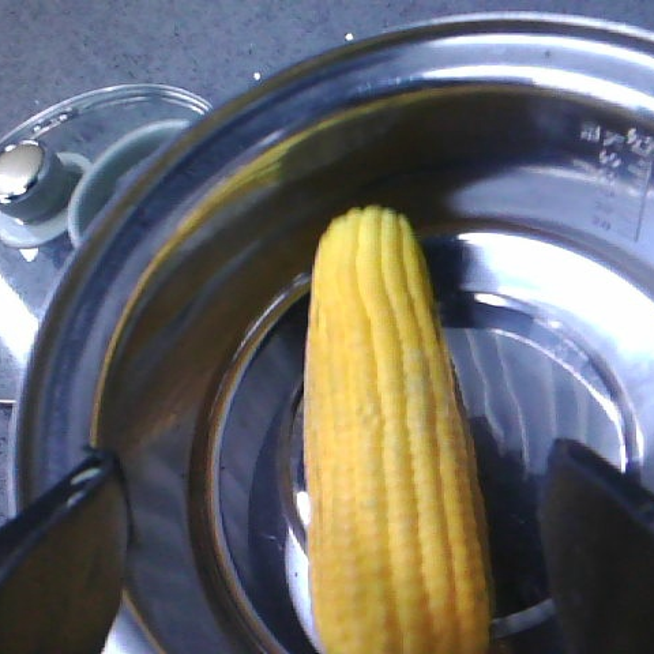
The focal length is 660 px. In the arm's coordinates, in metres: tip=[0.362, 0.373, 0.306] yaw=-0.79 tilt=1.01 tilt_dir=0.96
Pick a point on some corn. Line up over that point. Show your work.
Corn: at (397, 532)
Going straight down, the gripper lands at: (420, 599)
Gap right in the picture ≈ -0.004 m
Gap up in the picture ≈ 0.018 m
Picture right, in the arm's axes = (cos(yaw), sin(yaw)) = (cos(-0.79), sin(-0.79)) = (0.704, -0.710)
Picture up, in the arm's axes = (-sin(yaw), cos(yaw)) = (0.710, 0.704)
Move = gap right · picture right + gap up · picture up = -0.004 · (0.704, -0.710) + 0.018 · (0.710, 0.704) = (0.010, 0.016) m
Target = tip + move = (0.362, 0.373) + (0.010, 0.016) = (0.372, 0.389) m
Length of the move = √(0.010² + 0.016²) = 0.019 m
Lined up to begin with (within 0.02 m)? 0.019 < 0.02, so yes
